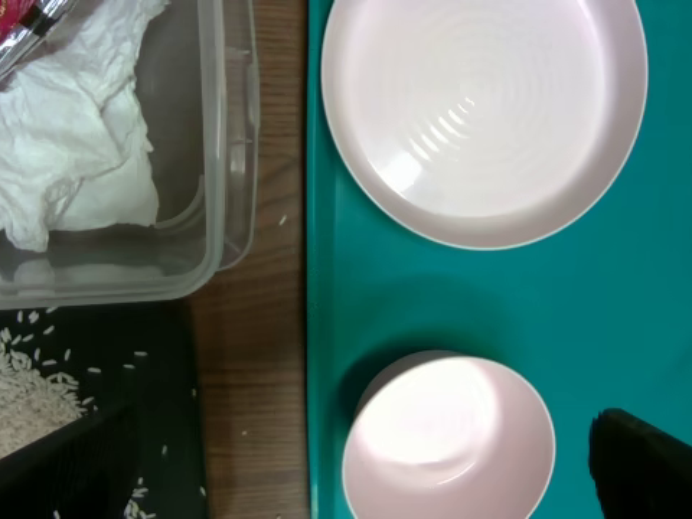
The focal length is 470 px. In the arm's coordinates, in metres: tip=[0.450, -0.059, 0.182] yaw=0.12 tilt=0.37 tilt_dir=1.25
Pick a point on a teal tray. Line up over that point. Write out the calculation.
Teal tray: pixel (577, 307)
Where the gripper would land: (315, 282)
Offset right in the picture ≈ 0.170 m
Offset up in the picture ≈ -0.021 m
Picture right, in the arm's axes = (cos(yaw), sin(yaw)) = (cos(0.12), sin(0.12)) = (0.993, 0.120)
Picture up, in the arm's axes = (-sin(yaw), cos(yaw)) = (-0.120, 0.993)
Move = offset right * picture right + offset up * picture up = 0.170 * (0.993, 0.120) + (-0.021) * (-0.120, 0.993) = (0.171, 0.000) m
New position = tip + move = (0.450, -0.059) + (0.171, 0.000) = (0.621, -0.059) m
Length of the move = sqrt(0.171^2 + 0.000^2) = 0.171 m
Lined up before moving (within 0.02 m)? 0.171 >= 0.02, so no
